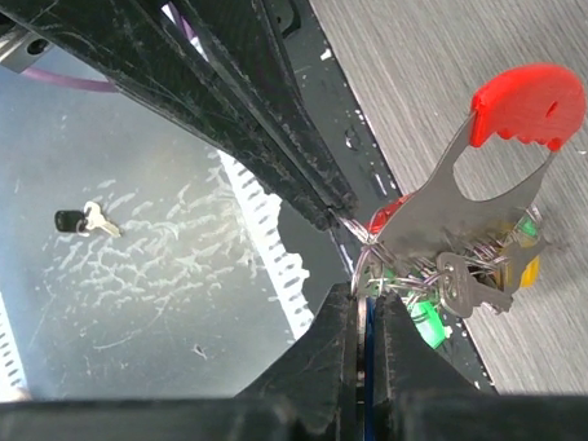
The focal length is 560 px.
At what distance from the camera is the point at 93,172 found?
22.35 inches

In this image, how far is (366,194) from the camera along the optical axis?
400mm

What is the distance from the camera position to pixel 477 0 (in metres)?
0.35

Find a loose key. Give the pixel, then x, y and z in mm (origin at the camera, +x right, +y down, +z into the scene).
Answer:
(83, 221), at (-197, 2, 570)

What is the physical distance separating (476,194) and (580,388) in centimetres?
13.6

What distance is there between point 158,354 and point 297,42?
0.29m

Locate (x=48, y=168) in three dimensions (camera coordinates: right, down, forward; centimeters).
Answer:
(-24.4, -5.2, 60.8)

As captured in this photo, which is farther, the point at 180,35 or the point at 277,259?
the point at 277,259

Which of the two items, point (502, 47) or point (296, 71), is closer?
point (502, 47)

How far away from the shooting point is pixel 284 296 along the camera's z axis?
1.432 feet

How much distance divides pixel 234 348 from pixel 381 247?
0.33m

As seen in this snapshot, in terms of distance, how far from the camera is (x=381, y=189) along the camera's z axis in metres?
0.39

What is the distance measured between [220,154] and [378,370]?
401mm

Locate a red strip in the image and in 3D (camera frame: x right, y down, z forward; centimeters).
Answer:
(527,107), at (7.8, -3.7, 17.7)

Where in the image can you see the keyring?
(368, 256)

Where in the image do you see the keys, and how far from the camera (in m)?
(469,285), 0.200 m

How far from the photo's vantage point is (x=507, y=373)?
1.111 feet

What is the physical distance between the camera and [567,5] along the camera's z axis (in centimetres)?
32.1

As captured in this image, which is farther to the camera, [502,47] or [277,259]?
[277,259]

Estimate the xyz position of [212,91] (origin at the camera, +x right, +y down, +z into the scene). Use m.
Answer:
(-0.016, -0.027, 0.120)

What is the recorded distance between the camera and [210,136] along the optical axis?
0.12 metres
